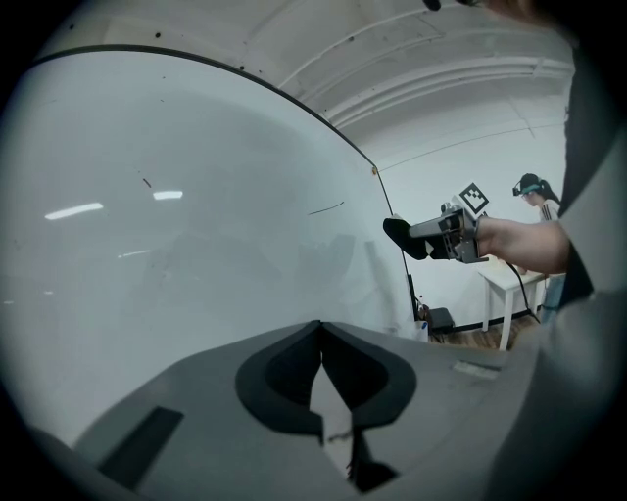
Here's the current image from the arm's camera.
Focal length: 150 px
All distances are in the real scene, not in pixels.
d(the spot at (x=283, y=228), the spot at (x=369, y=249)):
25.0 centimetres.
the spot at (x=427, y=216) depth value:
141.9 centimetres.
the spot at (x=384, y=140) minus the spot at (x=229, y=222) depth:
146.0 centimetres.
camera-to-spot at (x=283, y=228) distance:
17.0 centimetres.
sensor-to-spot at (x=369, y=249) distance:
35.1 centimetres.
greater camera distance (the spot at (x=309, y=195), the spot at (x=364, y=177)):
The spot at (x=364, y=177).
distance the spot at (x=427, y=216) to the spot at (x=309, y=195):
177.6 centimetres.
